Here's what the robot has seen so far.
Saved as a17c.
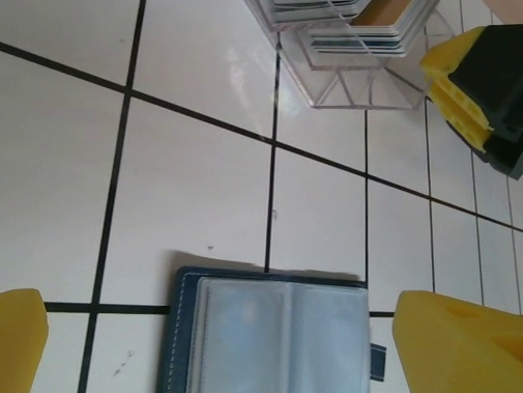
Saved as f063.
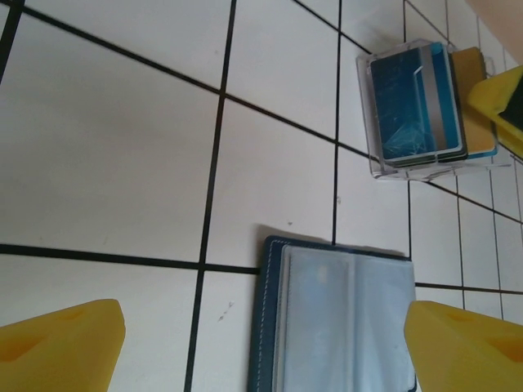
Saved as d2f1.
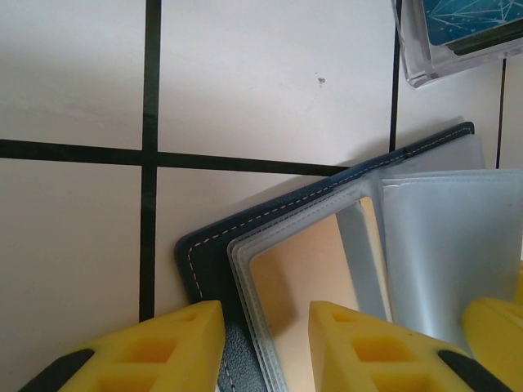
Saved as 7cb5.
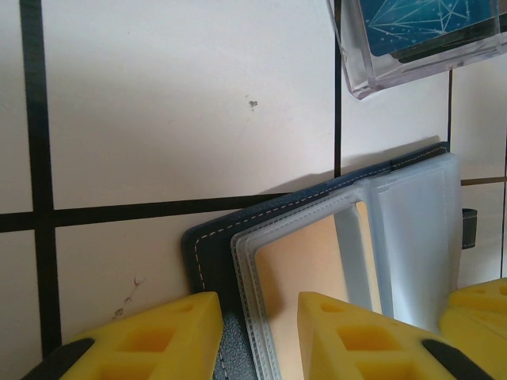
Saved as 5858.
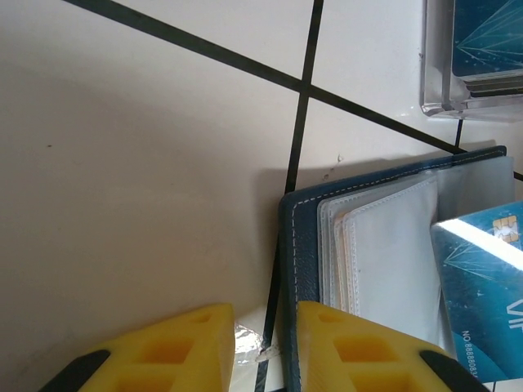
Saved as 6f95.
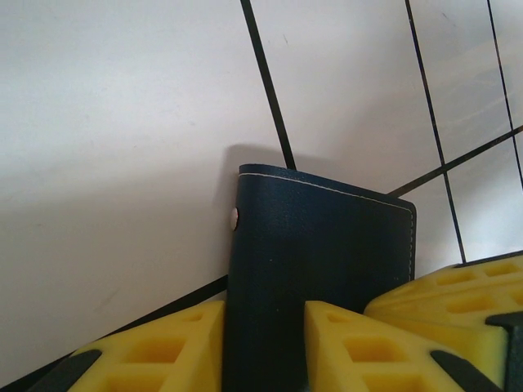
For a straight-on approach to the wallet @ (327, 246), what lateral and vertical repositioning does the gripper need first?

Right 1.9 cm / up 1.6 cm.

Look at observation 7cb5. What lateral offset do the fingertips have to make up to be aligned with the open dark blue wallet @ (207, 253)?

Left 1.4 cm.

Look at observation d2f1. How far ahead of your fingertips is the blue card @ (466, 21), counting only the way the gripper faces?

7.3 cm.

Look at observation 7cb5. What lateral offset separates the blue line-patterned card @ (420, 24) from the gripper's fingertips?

Right 5.8 cm.

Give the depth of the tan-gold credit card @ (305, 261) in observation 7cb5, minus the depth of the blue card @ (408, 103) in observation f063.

-15.0 cm.

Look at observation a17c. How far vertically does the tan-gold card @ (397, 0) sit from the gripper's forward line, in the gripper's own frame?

Up 4.9 cm.

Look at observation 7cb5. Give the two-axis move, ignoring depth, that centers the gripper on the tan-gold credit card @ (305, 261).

Right 1.7 cm / up 0.4 cm.

